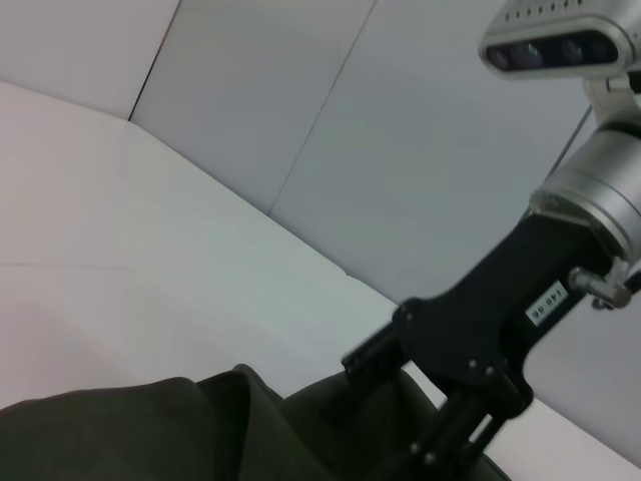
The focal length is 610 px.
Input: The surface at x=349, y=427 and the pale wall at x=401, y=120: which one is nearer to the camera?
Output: The surface at x=349, y=427.
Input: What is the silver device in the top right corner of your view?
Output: It is a camera with several lenses behind a dark front panel, mounted on a robot arm.
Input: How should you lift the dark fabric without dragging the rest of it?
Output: Pinch a raised fold firmly and lift slowly so the loose cloth doesn't snag or bunch up.
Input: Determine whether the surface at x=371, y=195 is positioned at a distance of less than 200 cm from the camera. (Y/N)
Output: Y.
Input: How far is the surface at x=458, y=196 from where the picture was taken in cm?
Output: About 89.9 cm.
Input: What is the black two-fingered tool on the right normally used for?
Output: Grasping and holding objects
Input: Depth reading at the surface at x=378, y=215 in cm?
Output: About 96.1 cm.
